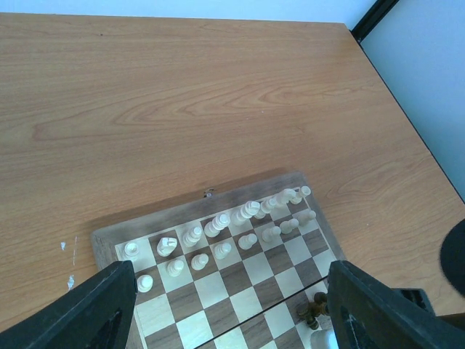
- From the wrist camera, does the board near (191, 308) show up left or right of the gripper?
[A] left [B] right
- A
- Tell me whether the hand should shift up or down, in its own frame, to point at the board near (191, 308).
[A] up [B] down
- B
